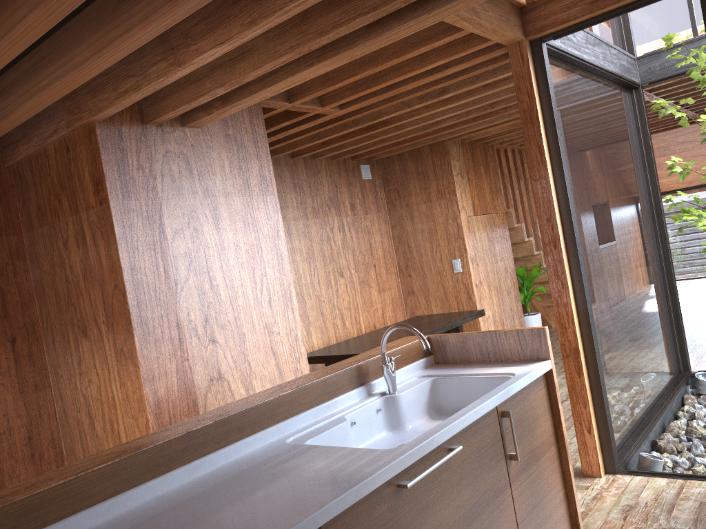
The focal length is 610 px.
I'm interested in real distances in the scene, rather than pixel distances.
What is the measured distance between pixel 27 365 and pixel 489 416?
7.51 ft

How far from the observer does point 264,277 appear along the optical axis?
3.18 m

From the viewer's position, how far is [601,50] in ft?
13.2

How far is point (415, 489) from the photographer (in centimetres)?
168

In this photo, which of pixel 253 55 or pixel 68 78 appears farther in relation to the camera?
pixel 253 55

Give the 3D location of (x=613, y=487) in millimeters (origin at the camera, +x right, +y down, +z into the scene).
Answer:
(1242, 1087, 3026)

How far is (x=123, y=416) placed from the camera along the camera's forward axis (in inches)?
106

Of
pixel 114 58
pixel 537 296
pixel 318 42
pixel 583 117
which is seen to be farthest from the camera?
pixel 537 296

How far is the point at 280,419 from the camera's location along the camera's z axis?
203cm

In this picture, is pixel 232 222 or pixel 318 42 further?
pixel 232 222

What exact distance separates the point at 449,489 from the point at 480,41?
2230 mm

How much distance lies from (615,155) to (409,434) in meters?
2.81

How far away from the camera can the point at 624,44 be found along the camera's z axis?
4716 mm

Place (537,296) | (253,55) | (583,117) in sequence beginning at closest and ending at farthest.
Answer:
(253,55)
(583,117)
(537,296)

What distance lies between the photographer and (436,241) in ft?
19.7

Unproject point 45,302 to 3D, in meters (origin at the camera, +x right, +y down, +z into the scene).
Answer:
(-1.57, 0.17, 3.02)

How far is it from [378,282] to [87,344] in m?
3.53

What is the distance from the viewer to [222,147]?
3.08m

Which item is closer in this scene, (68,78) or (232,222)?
(68,78)

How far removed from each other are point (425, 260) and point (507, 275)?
0.95m

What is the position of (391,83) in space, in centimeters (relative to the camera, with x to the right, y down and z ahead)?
(16, -106, 350)

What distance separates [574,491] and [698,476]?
3.02 feet

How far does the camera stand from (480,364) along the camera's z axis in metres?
2.60
